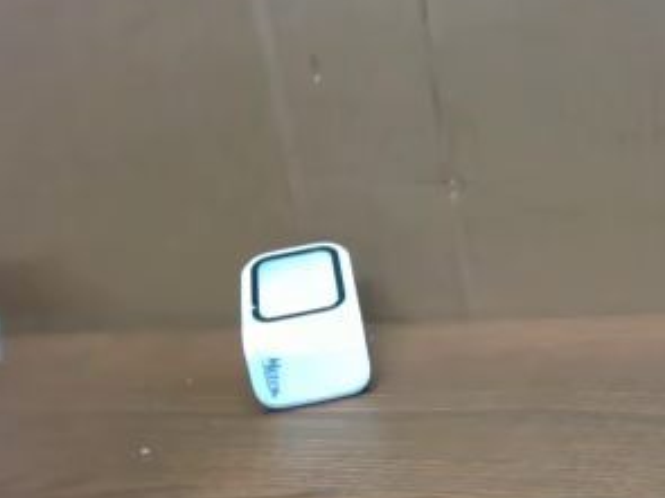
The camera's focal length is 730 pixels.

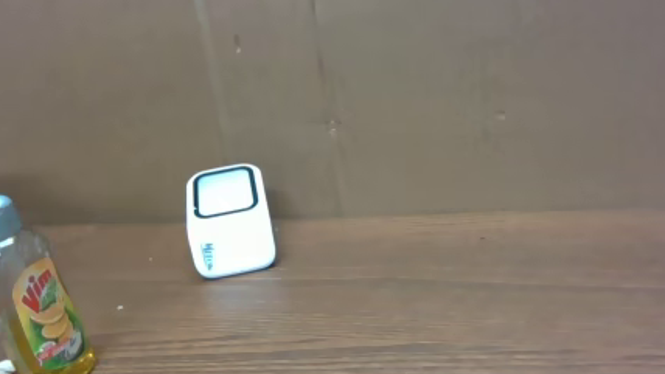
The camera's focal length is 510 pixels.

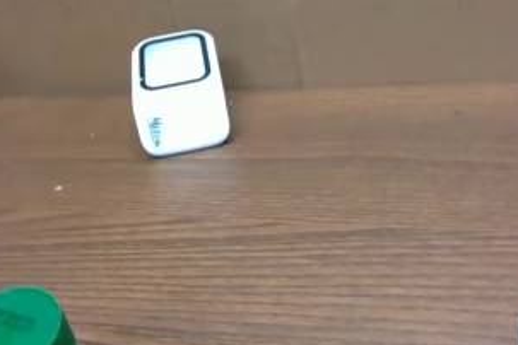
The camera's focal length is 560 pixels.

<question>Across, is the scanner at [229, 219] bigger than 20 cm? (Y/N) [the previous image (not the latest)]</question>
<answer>N.</answer>
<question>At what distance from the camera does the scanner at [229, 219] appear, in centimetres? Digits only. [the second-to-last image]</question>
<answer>54.0</answer>
